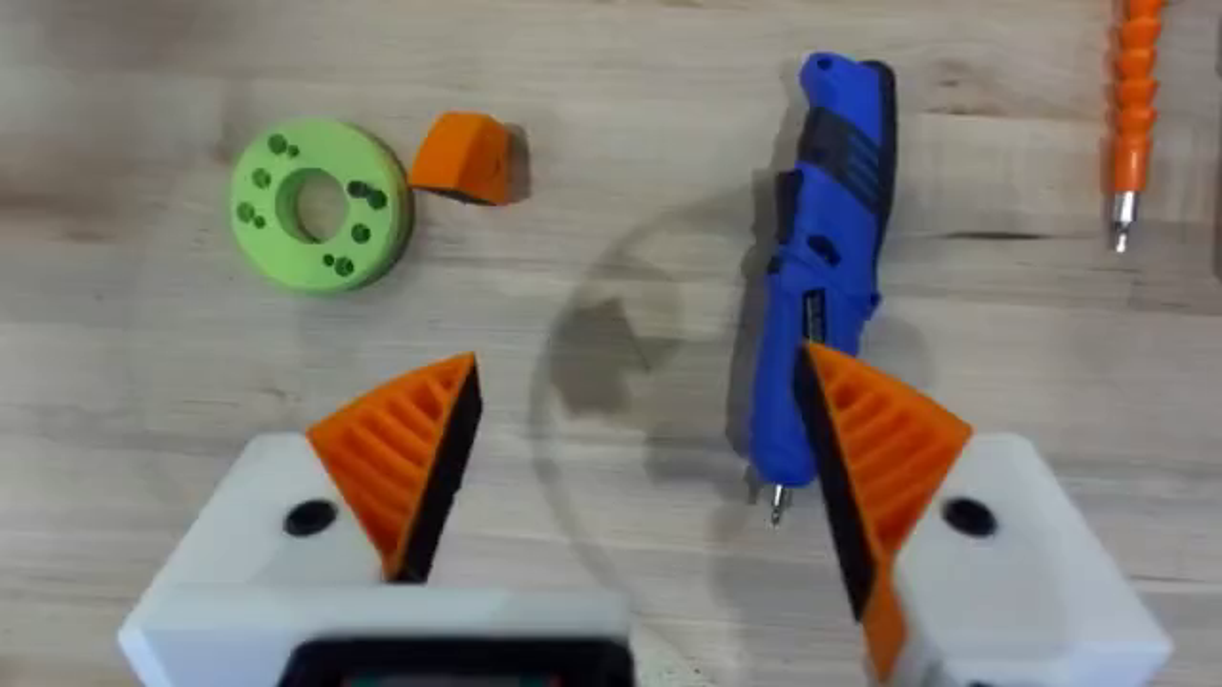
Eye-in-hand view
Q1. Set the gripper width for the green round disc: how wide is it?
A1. 90 mm

